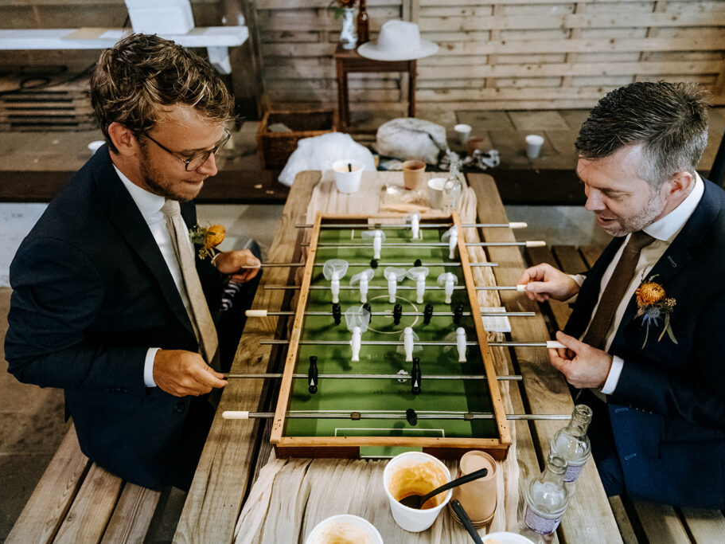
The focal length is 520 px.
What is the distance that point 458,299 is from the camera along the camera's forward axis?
228cm

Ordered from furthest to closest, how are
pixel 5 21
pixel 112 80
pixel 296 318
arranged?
pixel 5 21
pixel 296 318
pixel 112 80

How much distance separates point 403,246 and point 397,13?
393 cm

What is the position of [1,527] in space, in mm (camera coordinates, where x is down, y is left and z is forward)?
(1330, 1876, 2732)

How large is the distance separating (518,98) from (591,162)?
4.67 meters

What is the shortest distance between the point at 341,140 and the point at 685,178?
2689 mm

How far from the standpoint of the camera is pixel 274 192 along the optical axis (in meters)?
4.10

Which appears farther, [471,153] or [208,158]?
[471,153]

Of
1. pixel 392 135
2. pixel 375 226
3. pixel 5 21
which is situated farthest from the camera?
pixel 5 21

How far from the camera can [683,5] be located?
5.50 metres

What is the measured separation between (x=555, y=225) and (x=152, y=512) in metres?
3.42

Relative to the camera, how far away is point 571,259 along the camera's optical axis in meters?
3.58

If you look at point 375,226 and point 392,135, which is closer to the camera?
point 375,226

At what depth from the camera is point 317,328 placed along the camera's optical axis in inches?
84.6

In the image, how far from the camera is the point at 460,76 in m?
5.95

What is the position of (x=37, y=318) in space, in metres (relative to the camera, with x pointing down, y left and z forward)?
(0.16, 1.11, 1.79)

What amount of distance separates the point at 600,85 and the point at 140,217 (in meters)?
5.78

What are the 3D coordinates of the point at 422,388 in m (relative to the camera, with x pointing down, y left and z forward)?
(0.42, -0.22, 1.88)

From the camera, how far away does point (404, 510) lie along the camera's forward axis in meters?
1.41

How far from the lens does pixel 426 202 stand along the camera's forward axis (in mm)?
2988

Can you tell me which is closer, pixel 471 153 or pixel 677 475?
pixel 677 475

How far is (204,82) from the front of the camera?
1.84 m

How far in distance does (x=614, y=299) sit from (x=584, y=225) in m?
2.17
